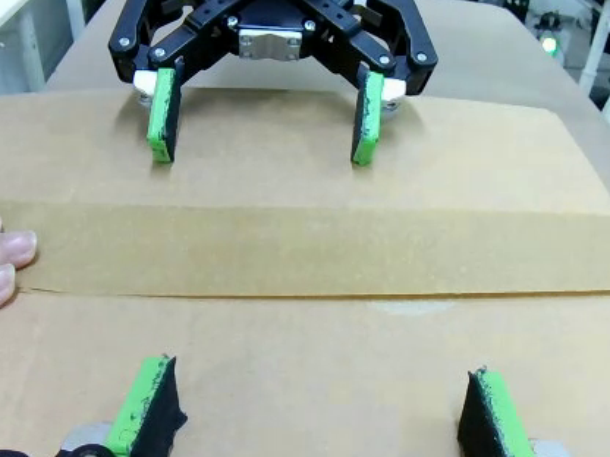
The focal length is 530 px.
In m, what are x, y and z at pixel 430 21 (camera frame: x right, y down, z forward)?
(0.166, -0.273, 0.652)

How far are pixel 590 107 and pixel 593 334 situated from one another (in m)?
0.447

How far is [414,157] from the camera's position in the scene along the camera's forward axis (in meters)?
0.238

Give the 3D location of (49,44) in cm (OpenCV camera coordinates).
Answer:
(-69.9, -51.5, 129.2)

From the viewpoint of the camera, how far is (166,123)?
0.217 meters

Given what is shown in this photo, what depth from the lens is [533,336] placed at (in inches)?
6.69

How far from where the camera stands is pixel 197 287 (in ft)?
0.592

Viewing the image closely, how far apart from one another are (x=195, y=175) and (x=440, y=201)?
104mm

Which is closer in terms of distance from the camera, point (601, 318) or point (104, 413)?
point (104, 413)

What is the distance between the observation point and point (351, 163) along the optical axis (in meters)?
0.234

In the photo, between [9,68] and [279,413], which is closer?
[279,413]

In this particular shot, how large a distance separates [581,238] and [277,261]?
126 mm

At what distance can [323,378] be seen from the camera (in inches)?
6.15

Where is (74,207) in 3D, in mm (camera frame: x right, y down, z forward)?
(-96, -9, 207)

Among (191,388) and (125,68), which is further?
(125,68)

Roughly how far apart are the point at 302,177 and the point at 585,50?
2.267m

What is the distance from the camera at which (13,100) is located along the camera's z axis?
0.879 ft

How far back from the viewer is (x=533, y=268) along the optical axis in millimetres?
189

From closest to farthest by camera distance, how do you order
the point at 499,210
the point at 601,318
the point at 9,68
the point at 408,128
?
the point at 601,318 < the point at 499,210 < the point at 408,128 < the point at 9,68

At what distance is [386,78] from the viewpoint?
232 mm

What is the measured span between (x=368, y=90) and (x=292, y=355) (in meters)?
0.122

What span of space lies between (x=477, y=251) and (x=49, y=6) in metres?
1.453

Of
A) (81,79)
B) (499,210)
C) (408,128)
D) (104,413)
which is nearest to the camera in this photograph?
(104,413)
